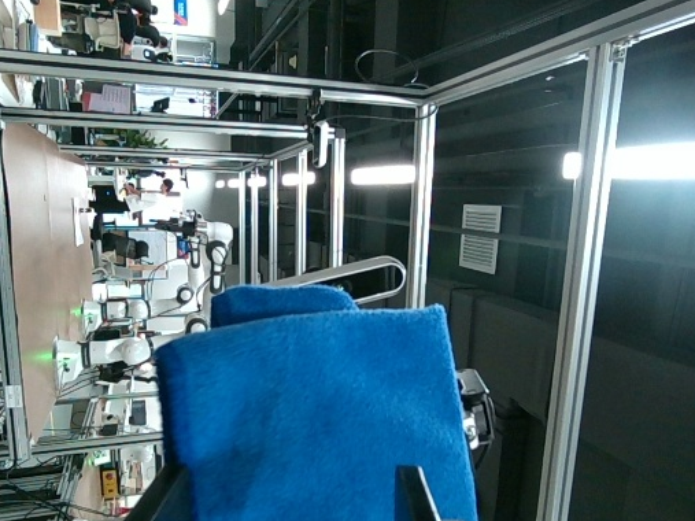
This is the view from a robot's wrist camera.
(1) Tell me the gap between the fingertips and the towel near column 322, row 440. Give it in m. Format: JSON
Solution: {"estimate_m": 0.025}
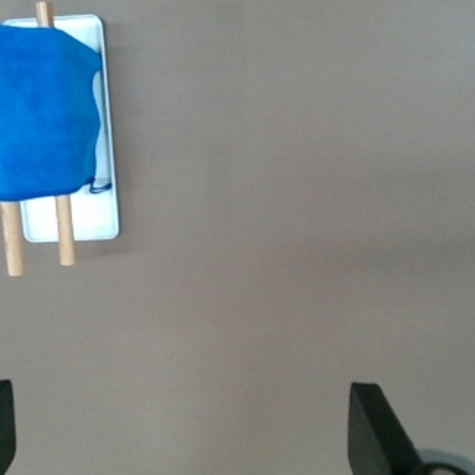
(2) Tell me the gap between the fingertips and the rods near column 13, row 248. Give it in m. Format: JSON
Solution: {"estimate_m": 0.392}
